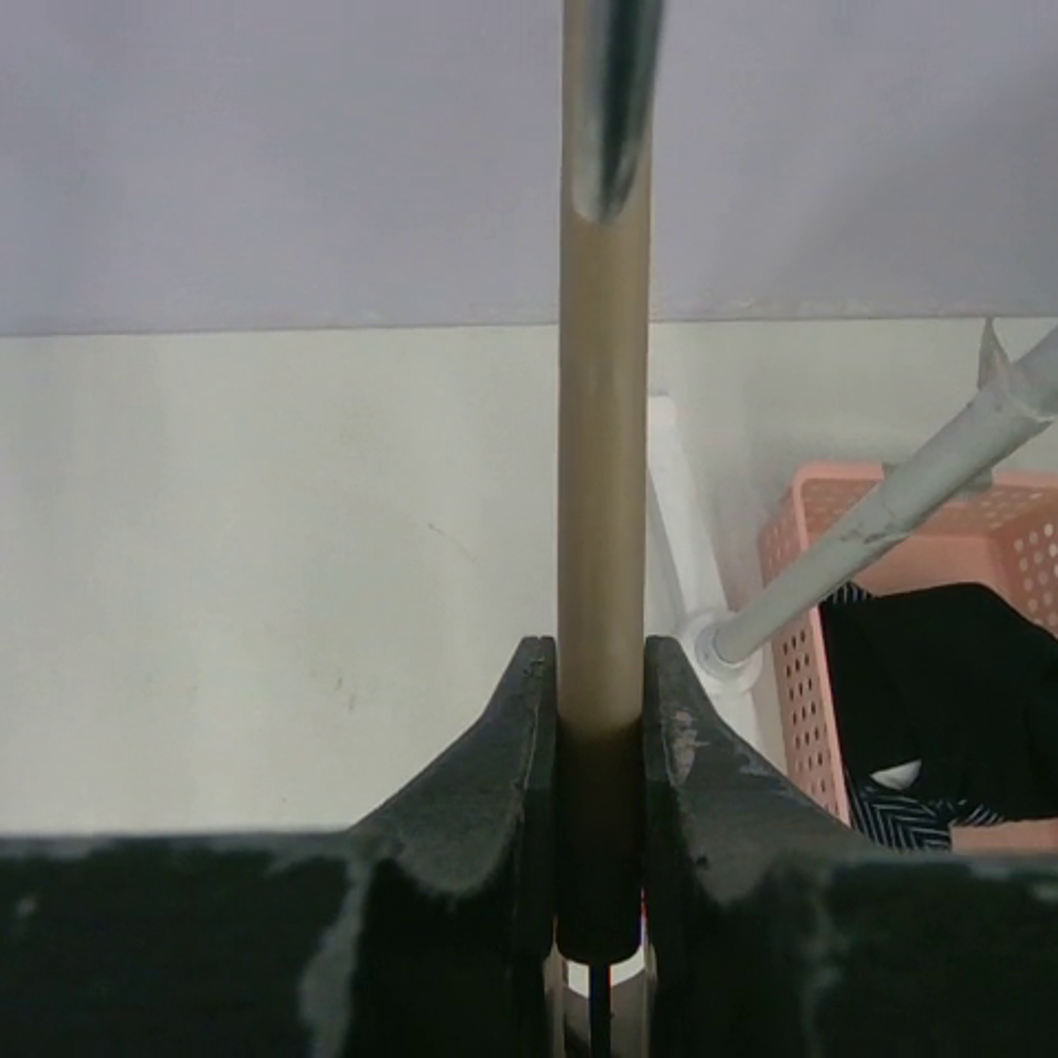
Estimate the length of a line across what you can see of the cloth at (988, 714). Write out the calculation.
Real size ≈ 11.7 cm
Edge pixels: (967, 804), (1013, 611)
Size in pixels = √((1013 − 967)² + (804 − 611)²) = 198 px
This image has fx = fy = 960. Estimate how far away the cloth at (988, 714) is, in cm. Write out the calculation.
Depth = focal length × real size / size in pixels = 960 × 11.7 / 198 = 56.7 cm
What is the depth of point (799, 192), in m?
0.602
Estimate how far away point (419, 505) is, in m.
0.609
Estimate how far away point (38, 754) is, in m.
0.506
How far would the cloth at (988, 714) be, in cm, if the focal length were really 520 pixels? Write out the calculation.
Depth = focal length × real size / size in pixels = 520 × 11.7 / 198 = 30.7 cm
